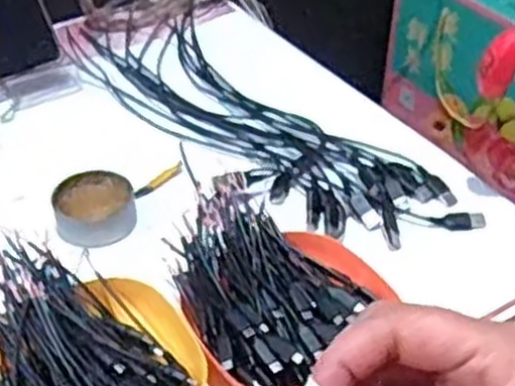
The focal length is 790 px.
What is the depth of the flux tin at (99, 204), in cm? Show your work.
Opposite edges: (52, 208), (136, 208)
Physical size ~ 6.7 cm
Size in the image = 136 - 52 = 84 px
Distance from the camera = focal length * physical size / size in the image = 790 * 6.7 / 84 = 63.0 cm
